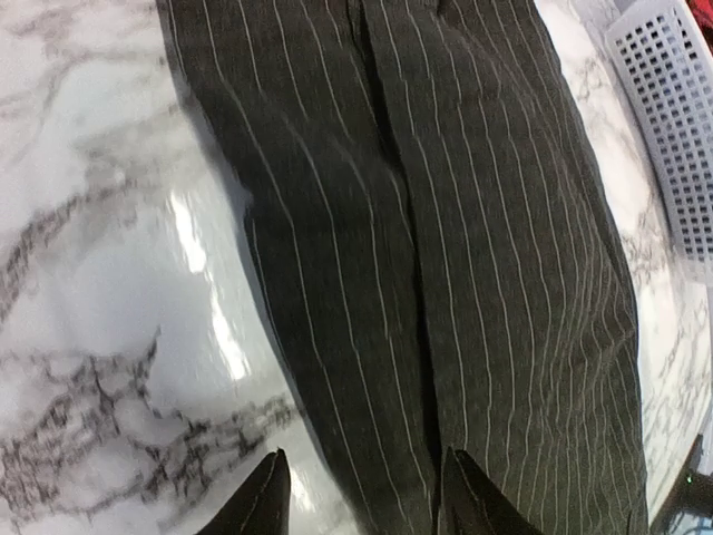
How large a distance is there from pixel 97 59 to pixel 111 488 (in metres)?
0.153

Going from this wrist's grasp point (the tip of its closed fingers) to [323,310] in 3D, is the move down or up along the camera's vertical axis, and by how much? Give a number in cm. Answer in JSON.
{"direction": "up", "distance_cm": 4.2}

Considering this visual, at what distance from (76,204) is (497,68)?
19.3 centimetres

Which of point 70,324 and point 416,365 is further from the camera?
point 416,365

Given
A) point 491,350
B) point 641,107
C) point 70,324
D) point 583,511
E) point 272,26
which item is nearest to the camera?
point 70,324

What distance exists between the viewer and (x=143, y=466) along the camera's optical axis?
0.100m

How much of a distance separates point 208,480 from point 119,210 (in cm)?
9.6

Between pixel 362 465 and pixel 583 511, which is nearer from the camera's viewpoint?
pixel 362 465

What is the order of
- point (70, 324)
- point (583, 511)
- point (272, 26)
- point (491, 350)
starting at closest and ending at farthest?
1. point (70, 324)
2. point (272, 26)
3. point (491, 350)
4. point (583, 511)

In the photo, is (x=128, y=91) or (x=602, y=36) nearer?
(x=128, y=91)

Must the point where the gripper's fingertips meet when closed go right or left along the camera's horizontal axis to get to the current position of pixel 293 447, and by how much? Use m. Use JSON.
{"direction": "left", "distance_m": 0.026}

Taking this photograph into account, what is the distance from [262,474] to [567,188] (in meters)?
0.195

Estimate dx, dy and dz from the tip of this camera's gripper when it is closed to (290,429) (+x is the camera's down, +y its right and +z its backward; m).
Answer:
(0.002, -0.027, -0.032)

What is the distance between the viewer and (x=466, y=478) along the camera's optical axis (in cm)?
7.4

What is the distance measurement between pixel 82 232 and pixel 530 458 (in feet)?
0.712

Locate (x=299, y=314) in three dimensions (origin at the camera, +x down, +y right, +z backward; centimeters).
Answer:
(1.3, -2.1, -12.0)

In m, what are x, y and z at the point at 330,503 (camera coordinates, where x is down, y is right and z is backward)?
(0.089, -0.013, -0.129)

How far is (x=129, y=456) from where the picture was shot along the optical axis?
9.9 cm

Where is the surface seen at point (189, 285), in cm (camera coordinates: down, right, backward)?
(0.4, -5.7, -11.4)

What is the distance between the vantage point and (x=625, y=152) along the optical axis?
267 millimetres

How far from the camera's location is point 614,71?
28.5cm

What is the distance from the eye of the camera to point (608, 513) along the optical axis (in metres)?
0.205

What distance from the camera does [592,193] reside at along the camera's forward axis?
204mm

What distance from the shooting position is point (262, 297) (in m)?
0.124

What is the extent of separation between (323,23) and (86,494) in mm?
196

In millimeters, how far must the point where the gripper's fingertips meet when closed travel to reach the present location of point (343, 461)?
39

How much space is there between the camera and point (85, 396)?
0.094 m
